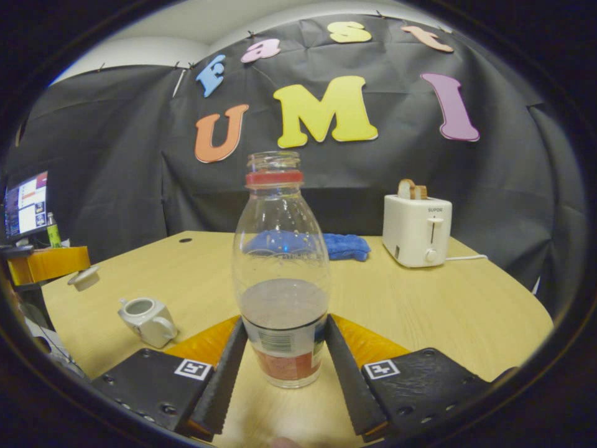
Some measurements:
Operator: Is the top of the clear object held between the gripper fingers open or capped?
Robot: The top is open, with no cap on it.
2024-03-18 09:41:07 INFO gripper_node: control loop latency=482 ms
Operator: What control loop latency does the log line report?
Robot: The log line reports a control loop latency of 482 ms.
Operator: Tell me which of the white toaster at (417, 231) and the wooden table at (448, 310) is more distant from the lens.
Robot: The white toaster
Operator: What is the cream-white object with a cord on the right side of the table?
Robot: It is a toaster.
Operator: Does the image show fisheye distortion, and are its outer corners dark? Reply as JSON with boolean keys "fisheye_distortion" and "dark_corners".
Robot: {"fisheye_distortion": true, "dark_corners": true}
